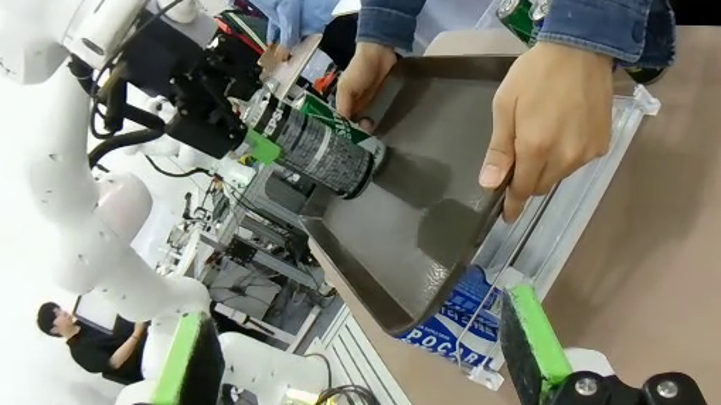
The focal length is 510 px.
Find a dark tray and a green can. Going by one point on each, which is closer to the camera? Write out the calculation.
Dark tray: at (431, 206), depth ≈ 53.5 cm
Green can: at (513, 12), depth ≈ 66.0 cm
Comparison: 53.5 < 66.0
Closer to the camera: dark tray
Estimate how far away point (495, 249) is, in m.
0.65
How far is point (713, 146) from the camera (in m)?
0.46
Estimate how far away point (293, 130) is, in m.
0.46
